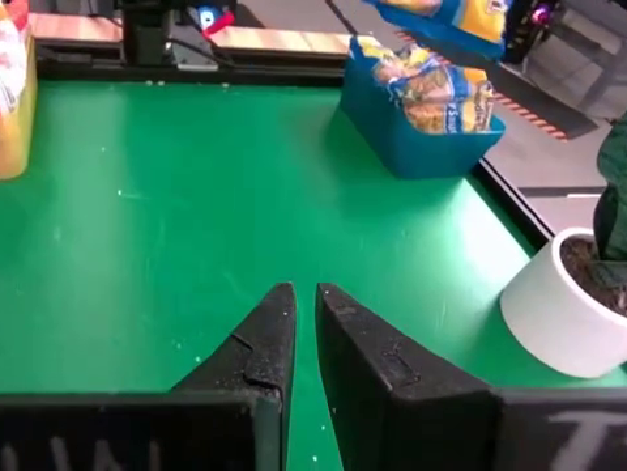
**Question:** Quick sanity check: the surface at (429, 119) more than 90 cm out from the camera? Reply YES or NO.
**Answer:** NO

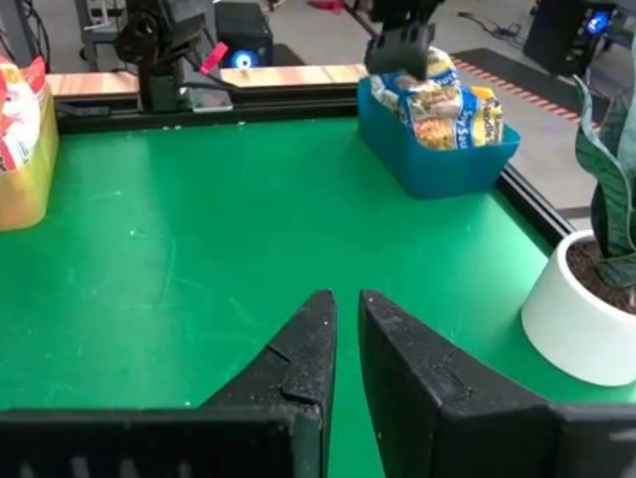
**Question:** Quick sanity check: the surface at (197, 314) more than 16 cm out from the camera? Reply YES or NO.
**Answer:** YES

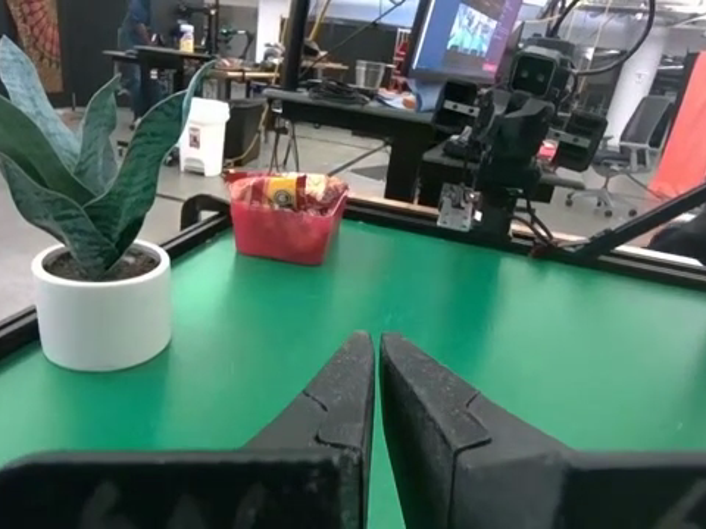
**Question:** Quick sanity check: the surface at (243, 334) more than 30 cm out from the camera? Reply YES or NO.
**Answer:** YES

